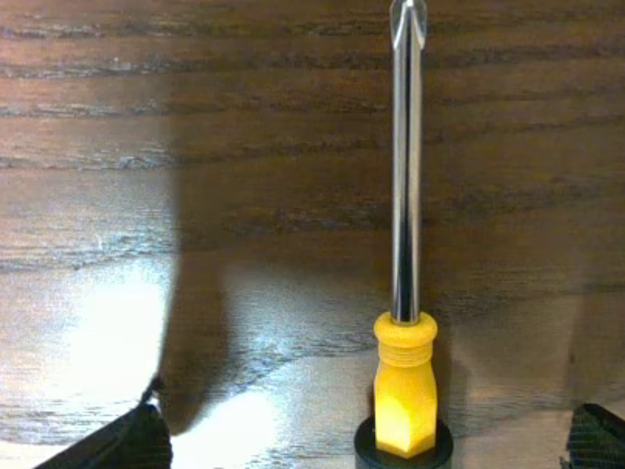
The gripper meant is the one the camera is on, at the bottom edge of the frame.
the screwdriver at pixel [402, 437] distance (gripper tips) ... 1cm
